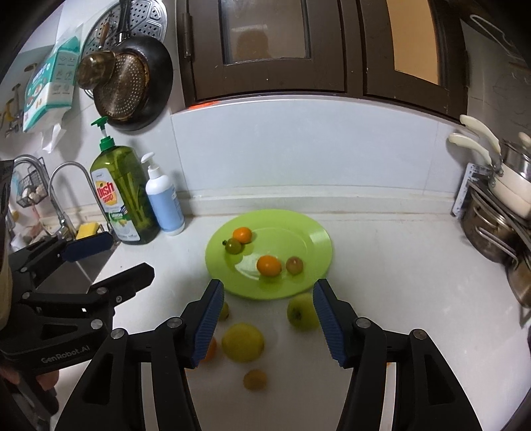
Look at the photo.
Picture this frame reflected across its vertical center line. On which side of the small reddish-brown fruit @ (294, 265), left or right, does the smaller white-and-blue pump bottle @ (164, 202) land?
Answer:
right
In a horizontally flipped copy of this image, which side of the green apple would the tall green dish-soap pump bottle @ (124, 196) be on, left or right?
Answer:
right
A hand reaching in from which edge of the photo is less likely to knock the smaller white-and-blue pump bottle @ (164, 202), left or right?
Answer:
right
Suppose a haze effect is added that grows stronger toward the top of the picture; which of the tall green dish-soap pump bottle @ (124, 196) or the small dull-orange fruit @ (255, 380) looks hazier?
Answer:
the tall green dish-soap pump bottle
